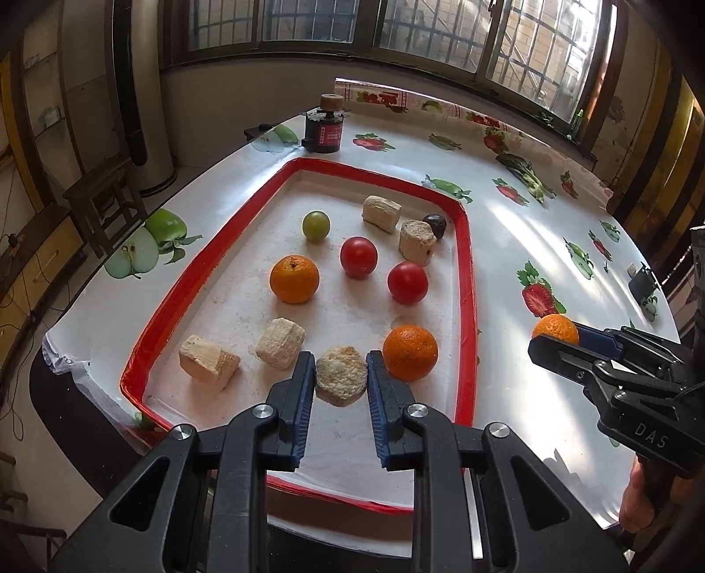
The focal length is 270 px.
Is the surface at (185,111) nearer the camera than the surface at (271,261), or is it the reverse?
The surface at (271,261)

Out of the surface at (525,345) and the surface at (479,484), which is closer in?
The surface at (479,484)

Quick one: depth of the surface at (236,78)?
Approximately 1170 millimeters

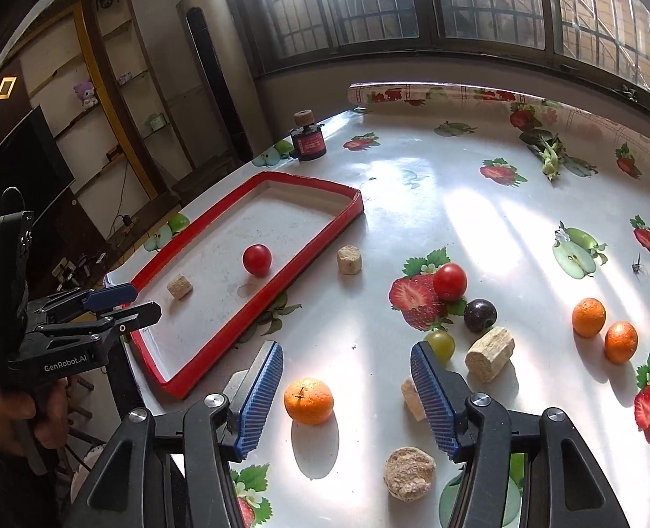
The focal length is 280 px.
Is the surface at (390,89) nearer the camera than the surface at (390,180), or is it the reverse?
The surface at (390,180)

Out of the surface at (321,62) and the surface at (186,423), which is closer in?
The surface at (186,423)

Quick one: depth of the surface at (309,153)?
Approximately 480 millimeters

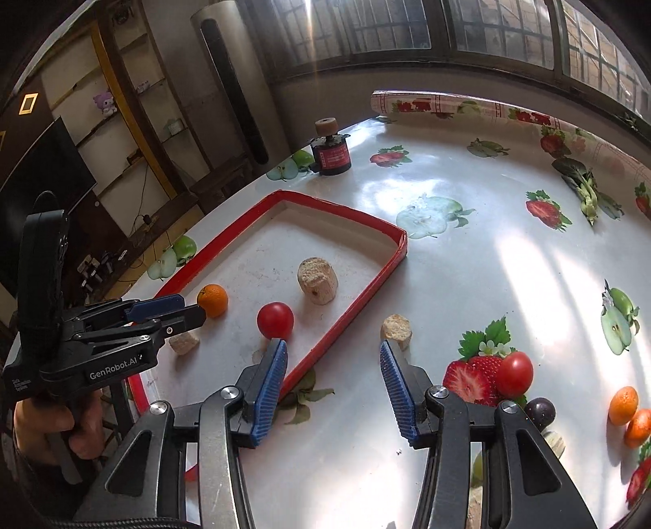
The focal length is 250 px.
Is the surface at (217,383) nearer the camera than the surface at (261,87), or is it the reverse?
The surface at (217,383)

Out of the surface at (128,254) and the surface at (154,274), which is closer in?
The surface at (154,274)

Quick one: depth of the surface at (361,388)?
Approximately 176 millimeters

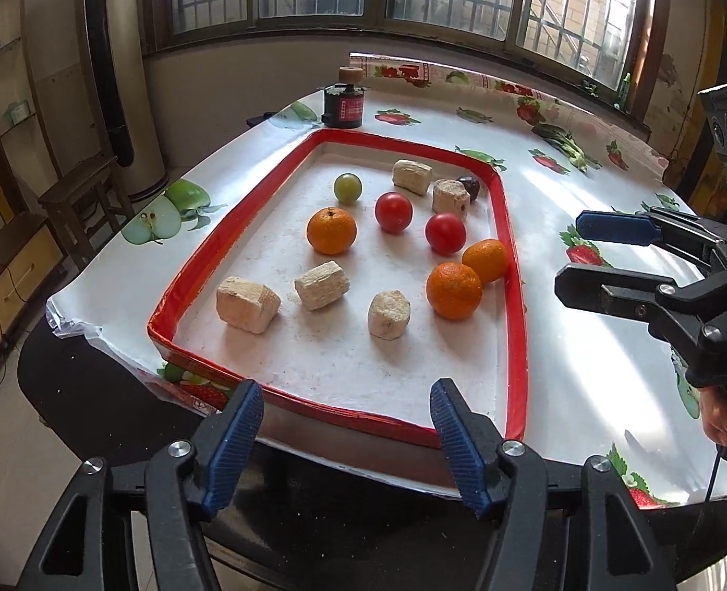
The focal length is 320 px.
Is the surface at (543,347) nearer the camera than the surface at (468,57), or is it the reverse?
The surface at (543,347)

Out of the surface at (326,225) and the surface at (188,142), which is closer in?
The surface at (326,225)

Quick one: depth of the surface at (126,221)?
Approximately 1236 millimeters

